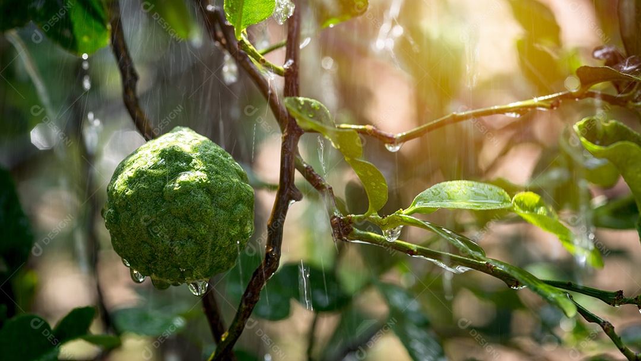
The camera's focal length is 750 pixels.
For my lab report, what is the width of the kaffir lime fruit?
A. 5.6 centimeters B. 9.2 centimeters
A
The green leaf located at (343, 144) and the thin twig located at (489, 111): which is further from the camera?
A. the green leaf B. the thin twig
B
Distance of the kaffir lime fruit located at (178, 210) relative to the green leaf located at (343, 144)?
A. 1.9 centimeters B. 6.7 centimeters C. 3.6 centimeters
B
